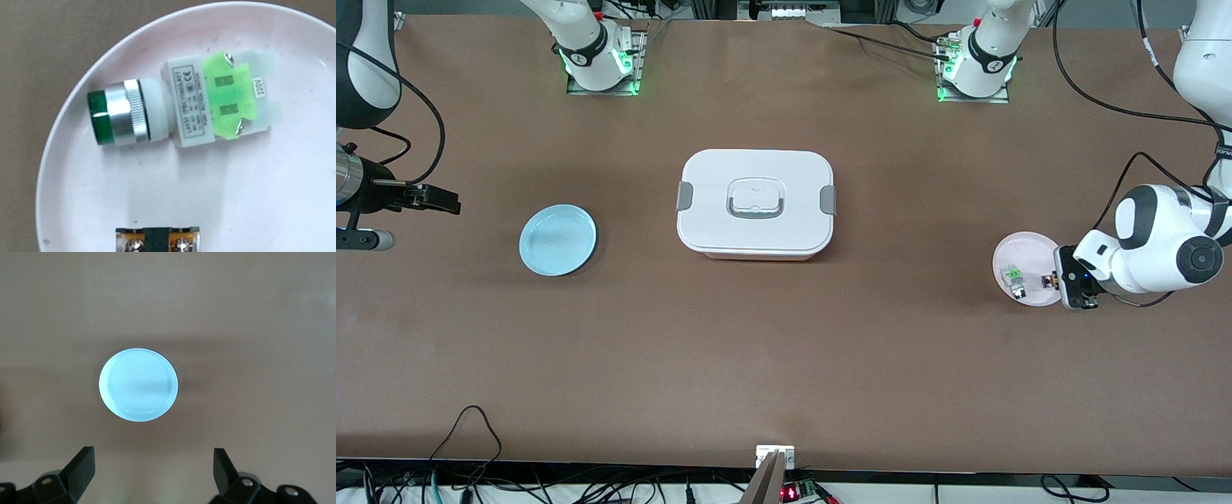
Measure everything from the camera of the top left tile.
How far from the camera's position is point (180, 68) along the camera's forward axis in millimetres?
168

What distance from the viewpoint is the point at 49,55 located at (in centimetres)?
18.9

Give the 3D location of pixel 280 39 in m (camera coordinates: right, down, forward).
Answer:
(0.054, -0.041, 0.194)

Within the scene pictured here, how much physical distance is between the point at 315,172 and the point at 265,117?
0.050 meters

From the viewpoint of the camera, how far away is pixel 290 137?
202 mm

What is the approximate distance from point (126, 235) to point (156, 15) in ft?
0.343

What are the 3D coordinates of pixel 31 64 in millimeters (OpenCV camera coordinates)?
(-61, -27, 188)

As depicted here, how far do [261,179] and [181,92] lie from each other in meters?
0.066

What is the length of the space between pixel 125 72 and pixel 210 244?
0.305ft

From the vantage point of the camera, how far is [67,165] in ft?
0.603

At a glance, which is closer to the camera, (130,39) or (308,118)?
(130,39)

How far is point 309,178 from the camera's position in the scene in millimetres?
203

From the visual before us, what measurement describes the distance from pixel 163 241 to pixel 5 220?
0.087m

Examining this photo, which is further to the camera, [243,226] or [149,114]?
[243,226]

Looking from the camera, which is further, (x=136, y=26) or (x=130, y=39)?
(x=136, y=26)

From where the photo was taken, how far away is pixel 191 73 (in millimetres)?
169

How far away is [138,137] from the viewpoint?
0.561ft

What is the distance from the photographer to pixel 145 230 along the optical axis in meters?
0.143

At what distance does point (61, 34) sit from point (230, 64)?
78 mm

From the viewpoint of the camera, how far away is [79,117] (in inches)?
7.11

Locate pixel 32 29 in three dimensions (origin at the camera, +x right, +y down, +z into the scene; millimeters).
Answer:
(-60, -43, 188)
